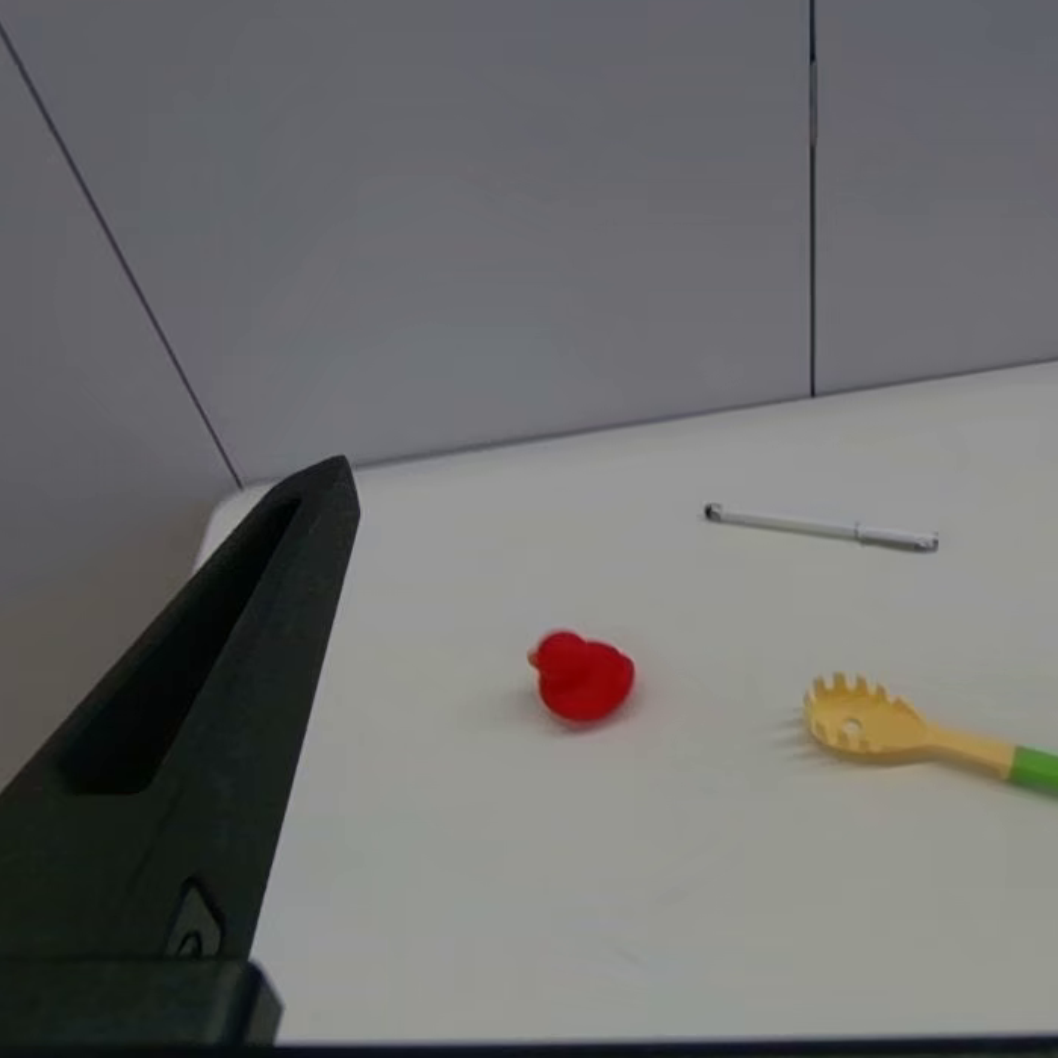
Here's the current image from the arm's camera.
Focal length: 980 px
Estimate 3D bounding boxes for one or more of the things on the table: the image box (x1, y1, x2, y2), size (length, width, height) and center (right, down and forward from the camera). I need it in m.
- red rubber duck: [528, 631, 634, 725]; [0.046, 0.031, 0.042]; [0.029, 0.077, 0.496] m

